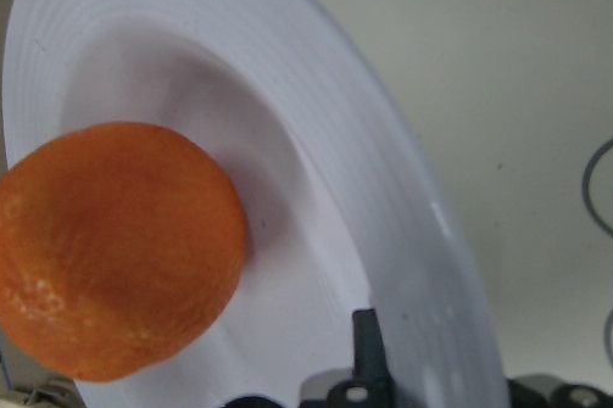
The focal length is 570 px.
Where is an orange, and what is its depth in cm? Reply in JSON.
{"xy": [111, 233], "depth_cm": 14.1}
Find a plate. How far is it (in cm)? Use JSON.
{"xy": [149, 16], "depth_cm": 13.7}
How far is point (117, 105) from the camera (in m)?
0.179
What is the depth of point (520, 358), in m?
0.196
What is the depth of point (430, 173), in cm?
9.8
